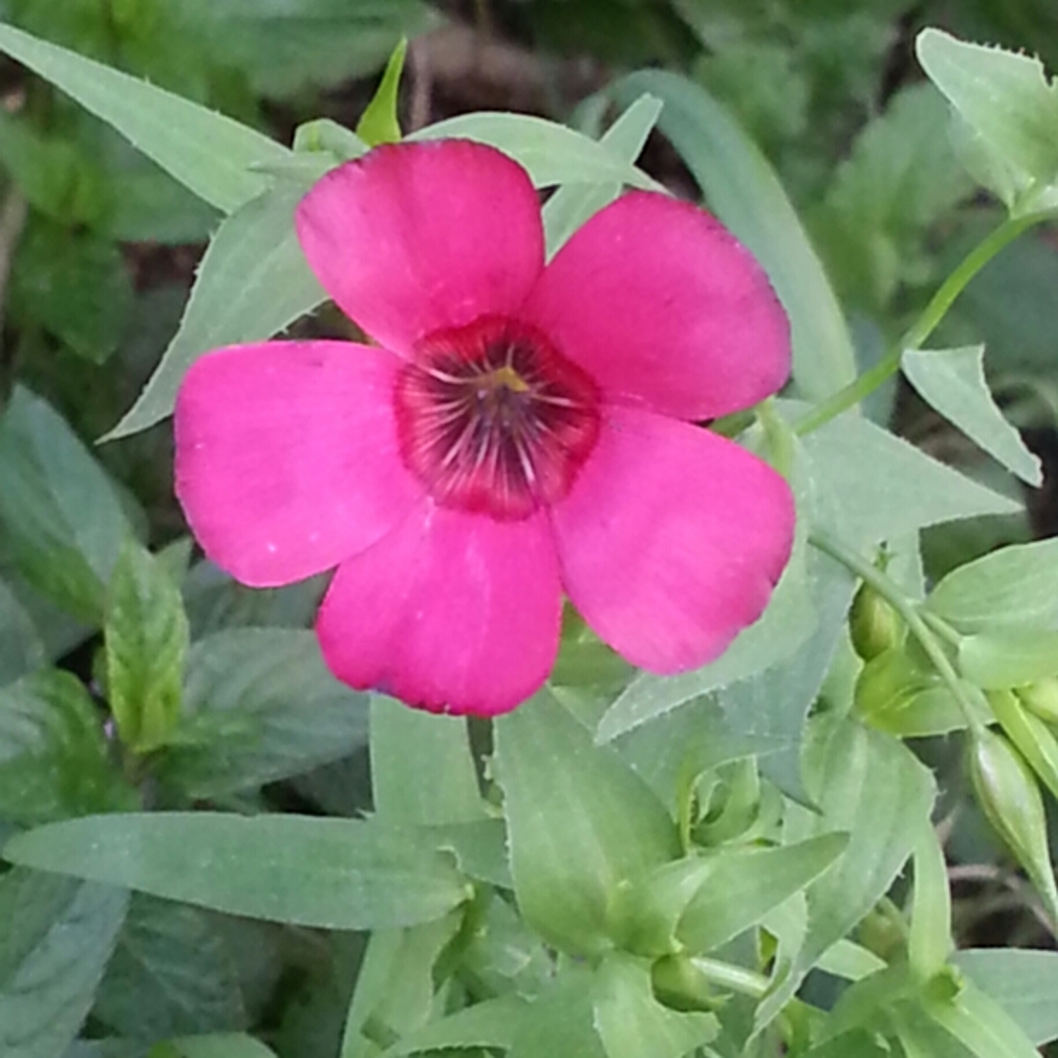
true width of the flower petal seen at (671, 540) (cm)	1.4
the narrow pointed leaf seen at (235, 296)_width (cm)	0.6
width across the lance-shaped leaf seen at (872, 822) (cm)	0.7
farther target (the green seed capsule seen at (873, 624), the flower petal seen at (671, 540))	green seed capsule
